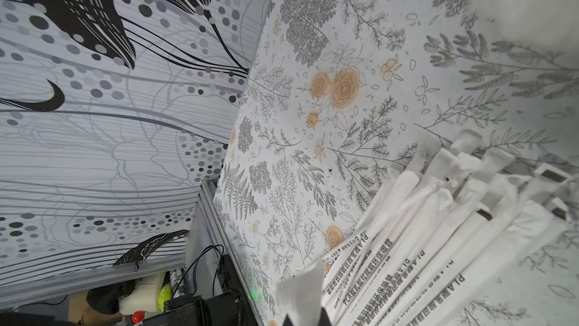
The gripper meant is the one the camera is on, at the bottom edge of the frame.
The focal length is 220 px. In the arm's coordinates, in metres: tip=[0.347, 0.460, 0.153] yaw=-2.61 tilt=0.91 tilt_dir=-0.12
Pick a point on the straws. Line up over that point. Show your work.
Straws: at (419, 257)
Spot straight below the gripper: (416, 265)
Error right in the image ≈ 0.003 m
Error up in the image ≈ 0.007 m
Image right, in the arm's axes = (cos(yaw), sin(yaw)) = (cos(-2.61), sin(-2.61)) = (-0.862, -0.507)
Image up, in the arm's axes = (-sin(yaw), cos(yaw)) = (0.507, -0.862)
Move = error right * image right + error up * image up = 0.003 * (-0.862, -0.507) + 0.007 * (0.507, -0.862) = (0.001, -0.008) m
Goal = tip + move = (0.347, 0.460) + (0.001, -0.008) = (0.348, 0.452) m
Length of the move = sqrt(0.001^2 + (-0.008)^2) = 0.008 m
Lined up already (within 0.02 m)? 0.008 < 0.02, so yes
